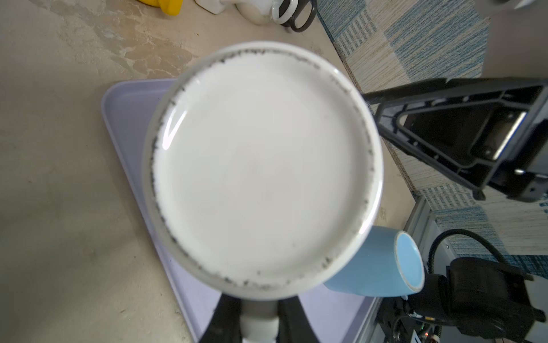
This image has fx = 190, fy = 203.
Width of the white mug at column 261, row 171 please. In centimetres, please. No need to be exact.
~7 cm

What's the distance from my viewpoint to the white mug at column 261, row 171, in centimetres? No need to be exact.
~6 cm

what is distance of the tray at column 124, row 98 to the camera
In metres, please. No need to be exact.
~0.21 m

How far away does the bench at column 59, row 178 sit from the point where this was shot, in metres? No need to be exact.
~0.16 m

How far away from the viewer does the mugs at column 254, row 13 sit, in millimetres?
~353 mm

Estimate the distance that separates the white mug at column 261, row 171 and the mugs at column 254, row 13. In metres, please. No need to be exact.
~0.39 m

